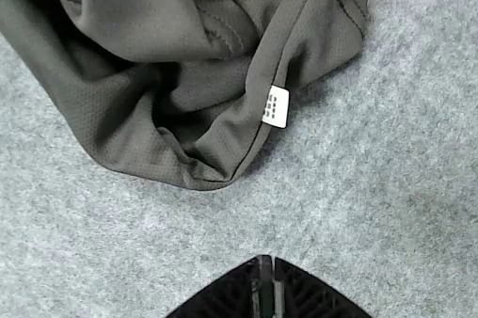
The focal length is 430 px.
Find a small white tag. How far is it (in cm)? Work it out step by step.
Location: (277, 104)
Opposite edges: (273, 126), (282, 88)
Span in the image = √((282 - 273)² + (126 - 88)²) = 39 px
Physical span ≈ 1.5 cm
Depth = focal length × physical span / span in the image = 430 × 1.5 / 39 = 16.5 cm
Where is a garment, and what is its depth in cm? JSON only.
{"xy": [191, 33], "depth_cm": 14.5}
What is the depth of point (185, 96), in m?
0.188
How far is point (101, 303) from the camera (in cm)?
22.4
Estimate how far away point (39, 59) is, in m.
0.161
